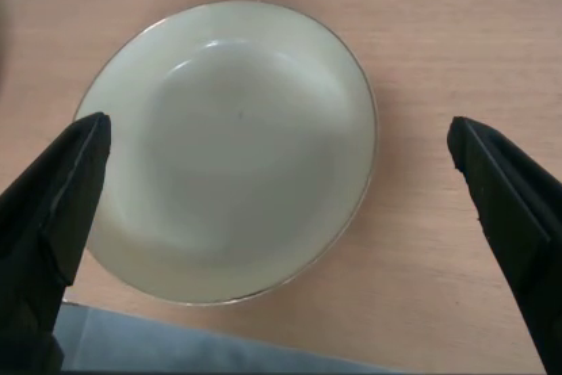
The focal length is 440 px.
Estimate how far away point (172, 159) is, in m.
0.197
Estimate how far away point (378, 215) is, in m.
0.169
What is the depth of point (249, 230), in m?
0.176
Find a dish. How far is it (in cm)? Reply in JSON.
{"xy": [230, 153], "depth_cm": 19.2}
